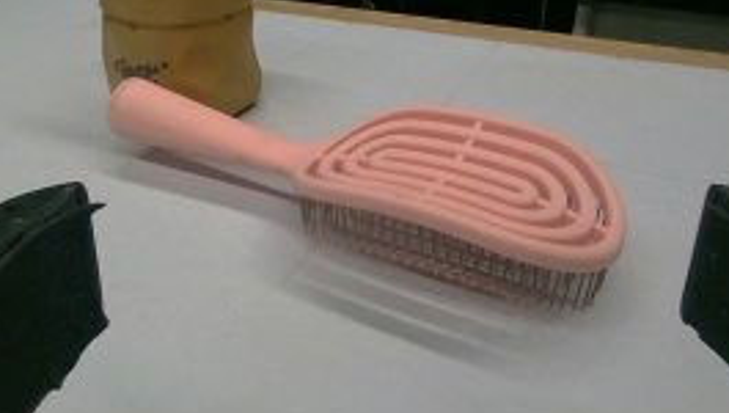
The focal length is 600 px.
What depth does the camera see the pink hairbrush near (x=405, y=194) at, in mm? 203 millimeters
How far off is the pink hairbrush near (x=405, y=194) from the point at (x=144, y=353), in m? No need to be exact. 0.10 meters
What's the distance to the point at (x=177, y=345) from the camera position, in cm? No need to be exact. 19 centimeters
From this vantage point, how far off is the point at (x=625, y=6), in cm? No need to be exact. 155 centimeters
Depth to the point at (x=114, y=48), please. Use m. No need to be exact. 0.30 meters
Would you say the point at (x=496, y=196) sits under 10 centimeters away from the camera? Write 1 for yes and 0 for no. 0
